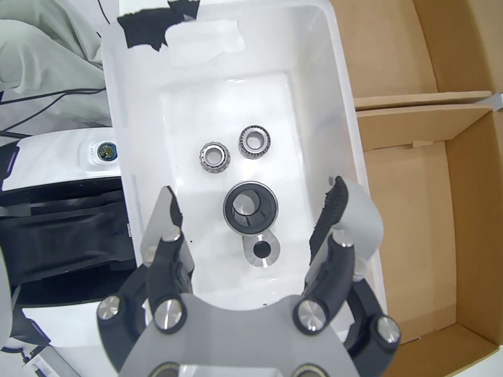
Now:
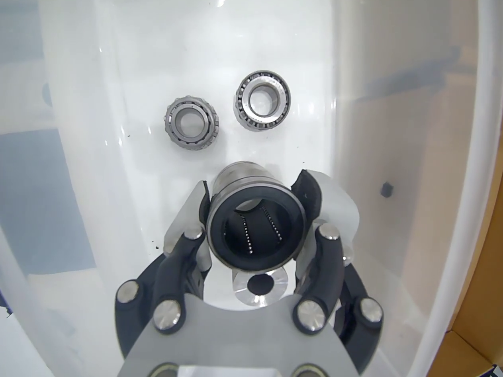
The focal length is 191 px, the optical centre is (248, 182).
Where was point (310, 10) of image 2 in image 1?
[277, 91]
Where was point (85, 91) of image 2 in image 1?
[153, 143]
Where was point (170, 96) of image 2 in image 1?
[202, 142]
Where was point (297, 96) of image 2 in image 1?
[276, 139]
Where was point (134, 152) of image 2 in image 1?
[180, 177]
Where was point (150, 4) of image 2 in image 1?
[191, 97]
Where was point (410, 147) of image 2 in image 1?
[333, 153]
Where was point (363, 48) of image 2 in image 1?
[307, 107]
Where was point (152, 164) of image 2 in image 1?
[190, 183]
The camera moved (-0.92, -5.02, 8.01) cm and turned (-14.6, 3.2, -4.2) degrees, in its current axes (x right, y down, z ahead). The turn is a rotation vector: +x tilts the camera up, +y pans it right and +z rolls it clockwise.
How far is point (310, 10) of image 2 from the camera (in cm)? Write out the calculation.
In image 1: (277, 91)
Lens distortion: too large to triangulate
Depth by eye ≈ 13.0 cm
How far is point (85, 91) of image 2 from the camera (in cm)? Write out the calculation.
In image 1: (153, 143)
Lens distortion: too large to triangulate
Depth by eye ≈ 12.9 cm
